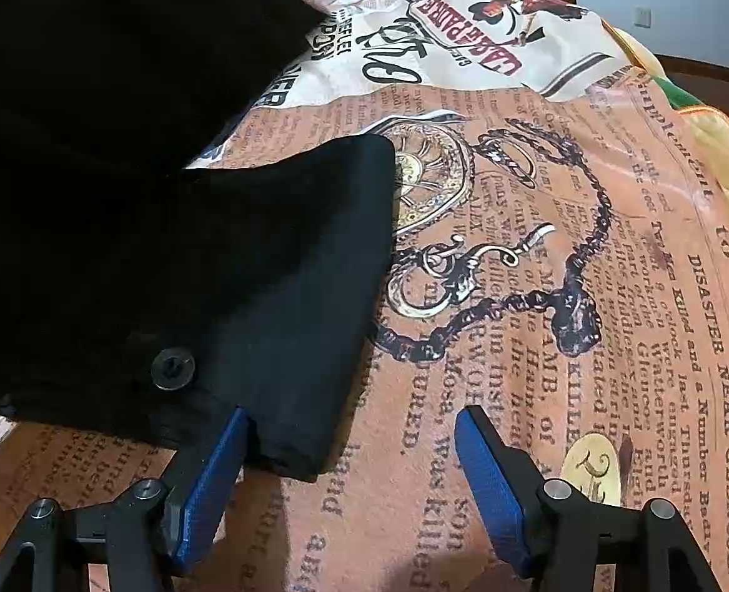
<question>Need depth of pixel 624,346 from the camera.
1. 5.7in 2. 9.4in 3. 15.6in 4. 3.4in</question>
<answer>1. 5.7in</answer>
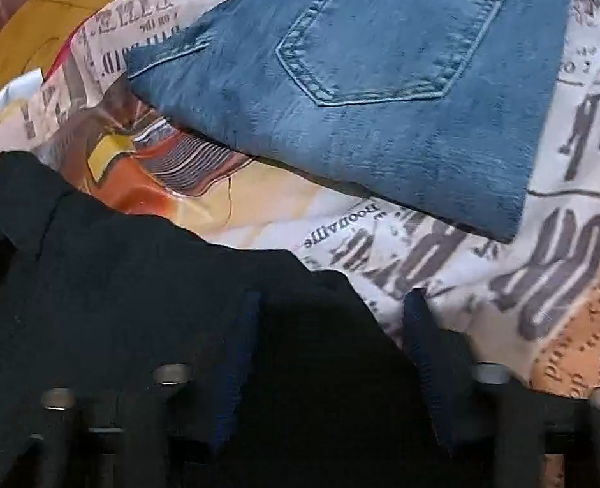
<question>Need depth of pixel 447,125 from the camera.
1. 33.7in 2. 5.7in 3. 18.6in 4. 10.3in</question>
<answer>2. 5.7in</answer>
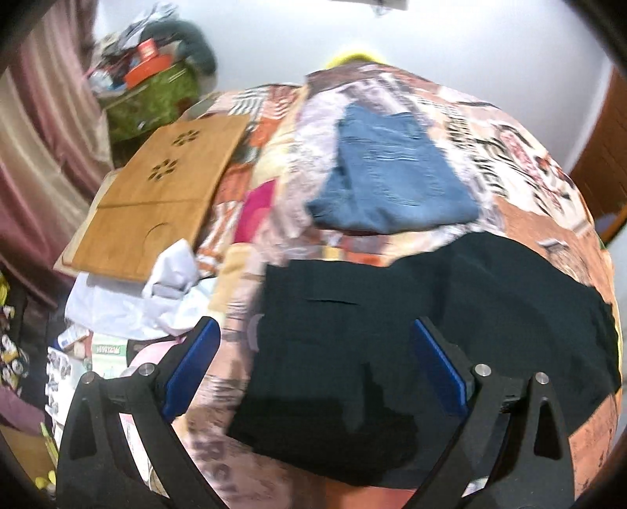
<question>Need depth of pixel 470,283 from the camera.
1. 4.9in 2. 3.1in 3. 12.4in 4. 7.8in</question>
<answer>4. 7.8in</answer>
